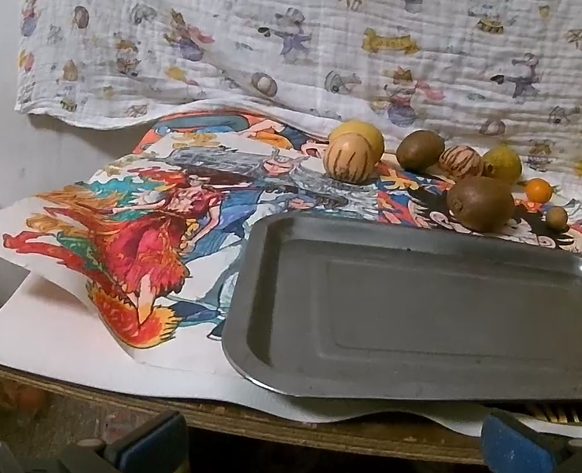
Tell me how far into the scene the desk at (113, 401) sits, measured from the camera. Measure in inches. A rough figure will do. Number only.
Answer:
8
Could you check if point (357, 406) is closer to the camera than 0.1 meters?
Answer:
no
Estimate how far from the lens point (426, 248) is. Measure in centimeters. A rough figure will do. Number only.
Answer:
35
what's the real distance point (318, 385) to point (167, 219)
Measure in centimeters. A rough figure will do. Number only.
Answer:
20
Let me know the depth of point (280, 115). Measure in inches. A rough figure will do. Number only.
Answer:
23
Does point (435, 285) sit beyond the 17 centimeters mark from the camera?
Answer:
yes
